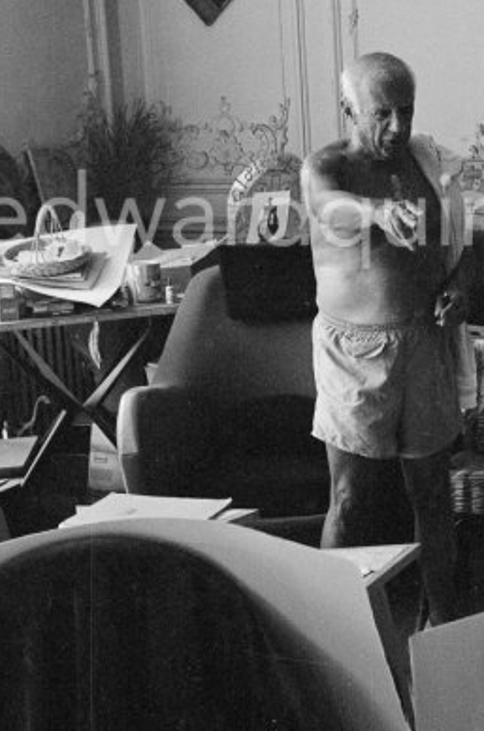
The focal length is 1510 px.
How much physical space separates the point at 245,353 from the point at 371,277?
104 cm

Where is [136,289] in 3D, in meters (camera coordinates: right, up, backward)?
(-0.32, 0.24, -4.68)

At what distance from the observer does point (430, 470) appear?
352 centimetres

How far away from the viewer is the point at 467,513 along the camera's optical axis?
4.20 meters

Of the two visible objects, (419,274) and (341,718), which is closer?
(341,718)

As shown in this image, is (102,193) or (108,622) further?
(102,193)

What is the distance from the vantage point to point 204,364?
4.30m

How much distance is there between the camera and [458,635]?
132 centimetres

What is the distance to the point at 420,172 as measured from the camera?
3.39 metres

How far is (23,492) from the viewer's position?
4.86 m

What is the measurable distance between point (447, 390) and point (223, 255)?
3.74 ft

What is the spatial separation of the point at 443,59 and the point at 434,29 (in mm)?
126

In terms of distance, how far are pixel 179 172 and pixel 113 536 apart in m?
5.15

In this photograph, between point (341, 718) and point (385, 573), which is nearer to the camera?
point (341, 718)

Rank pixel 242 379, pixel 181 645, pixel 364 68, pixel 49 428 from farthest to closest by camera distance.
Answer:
pixel 49 428, pixel 242 379, pixel 364 68, pixel 181 645

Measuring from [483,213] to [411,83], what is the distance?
104 inches

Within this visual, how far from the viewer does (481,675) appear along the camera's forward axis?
4.37 feet

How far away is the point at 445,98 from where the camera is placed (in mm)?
5989

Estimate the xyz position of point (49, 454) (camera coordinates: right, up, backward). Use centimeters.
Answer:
(-63, -29, -500)

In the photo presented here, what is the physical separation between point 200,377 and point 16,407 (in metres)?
1.74

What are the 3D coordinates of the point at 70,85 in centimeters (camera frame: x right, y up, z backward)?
(-74, 121, -653)

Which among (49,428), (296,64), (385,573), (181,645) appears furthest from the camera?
(296,64)

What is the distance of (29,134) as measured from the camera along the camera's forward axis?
6294mm
